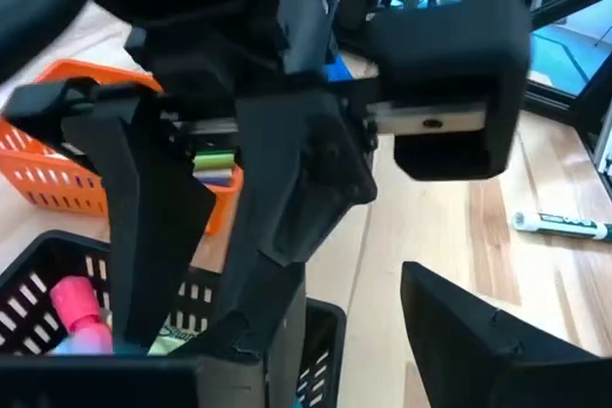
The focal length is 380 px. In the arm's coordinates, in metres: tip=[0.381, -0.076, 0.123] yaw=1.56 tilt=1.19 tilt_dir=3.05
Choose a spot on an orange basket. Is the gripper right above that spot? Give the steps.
Orange basket: pixel (54, 183)
Where the gripper would land: (304, 404)
Offset right in the picture ≈ -0.159 m
Offset up in the picture ≈ 0.115 m
Picture right, in the arm's axes = (cos(yaw), sin(yaw)) = (cos(1.56), sin(1.56)) = (0.011, 1.000)
Picture up, in the arm's axes = (-sin(yaw), cos(yaw)) = (-1.000, 0.011)
Move = offset right × picture right + offset up × picture up = -0.159 × (0.011, 1.000) + 0.115 × (-1.000, 0.011) = (-0.117, -0.158) m
New position = tip + move = (0.381, -0.076) + (-0.117, -0.158) = (0.264, -0.234) m
Length of the move = √((-0.117)² + (-0.158)²) = 0.197 m
Lined up (within 0.02 m)? 0.197 ≥ 0.02, so no
